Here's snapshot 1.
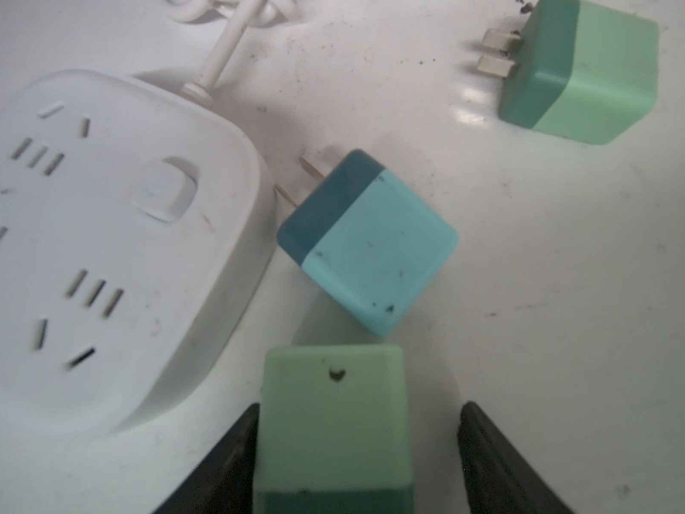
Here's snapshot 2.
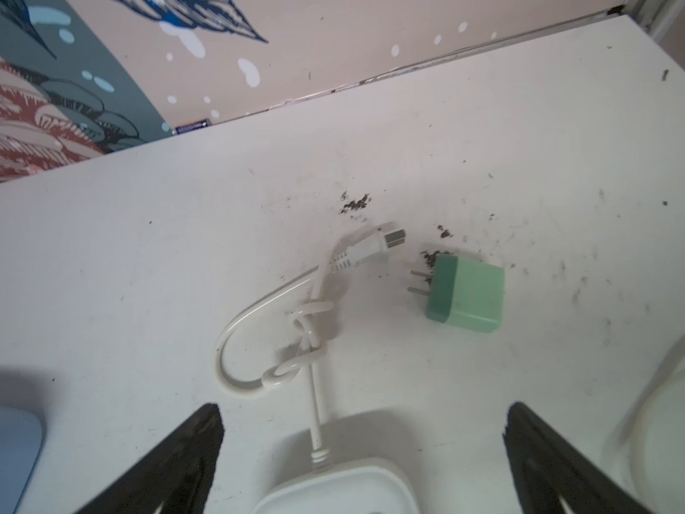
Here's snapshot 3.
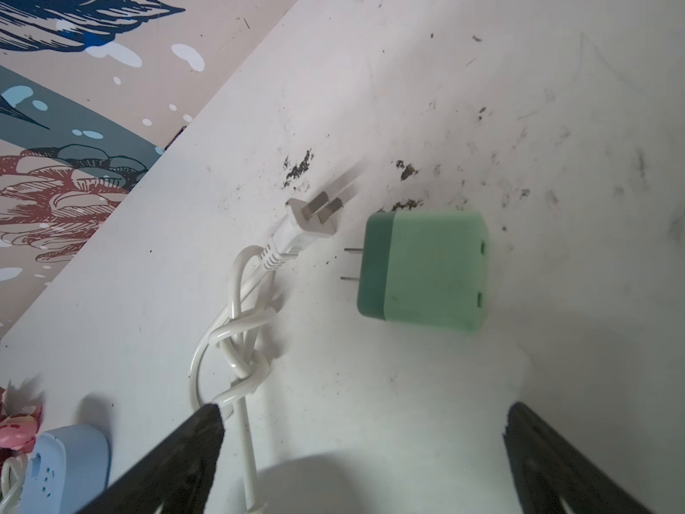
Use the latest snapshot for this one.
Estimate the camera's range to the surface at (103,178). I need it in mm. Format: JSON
{"value_mm": 383}
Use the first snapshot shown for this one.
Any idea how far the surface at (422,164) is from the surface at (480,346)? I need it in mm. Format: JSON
{"value_mm": 71}
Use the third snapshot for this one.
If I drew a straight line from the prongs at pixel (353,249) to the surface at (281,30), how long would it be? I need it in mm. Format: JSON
{"value_mm": 197}
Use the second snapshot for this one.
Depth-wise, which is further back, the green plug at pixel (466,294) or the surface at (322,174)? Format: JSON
{"value": "surface at (322,174)"}
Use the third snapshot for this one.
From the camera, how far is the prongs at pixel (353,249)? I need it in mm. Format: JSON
{"value_mm": 155}
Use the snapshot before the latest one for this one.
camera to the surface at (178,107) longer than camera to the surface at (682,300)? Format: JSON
{"value": true}
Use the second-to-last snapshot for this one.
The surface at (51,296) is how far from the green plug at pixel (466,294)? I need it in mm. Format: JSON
{"value_mm": 351}
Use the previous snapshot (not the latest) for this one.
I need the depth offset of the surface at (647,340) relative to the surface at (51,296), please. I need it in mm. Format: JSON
{"value_mm": -101}
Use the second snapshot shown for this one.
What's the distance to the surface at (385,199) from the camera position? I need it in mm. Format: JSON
{"value_mm": 253}
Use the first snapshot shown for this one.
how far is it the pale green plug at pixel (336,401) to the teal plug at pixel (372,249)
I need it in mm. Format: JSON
{"value_mm": 40}
